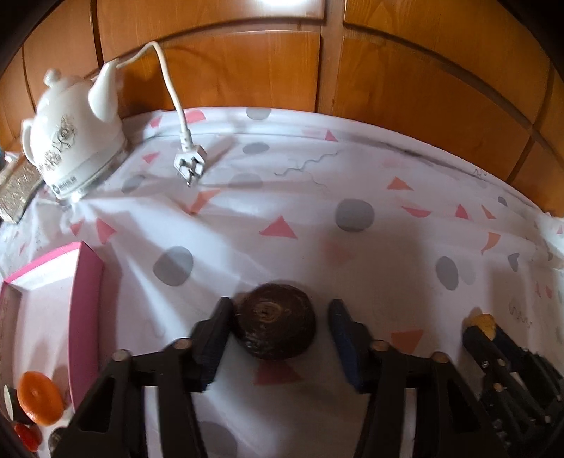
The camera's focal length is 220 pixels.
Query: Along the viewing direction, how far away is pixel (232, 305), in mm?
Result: approximately 112 mm
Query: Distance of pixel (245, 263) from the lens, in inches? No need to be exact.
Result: approximately 5 in
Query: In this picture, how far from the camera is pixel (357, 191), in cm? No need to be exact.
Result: approximately 18 cm
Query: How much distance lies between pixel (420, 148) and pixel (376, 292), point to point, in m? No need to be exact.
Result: approximately 0.24 m
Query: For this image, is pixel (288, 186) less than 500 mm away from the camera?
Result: yes
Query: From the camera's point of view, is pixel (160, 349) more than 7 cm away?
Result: yes
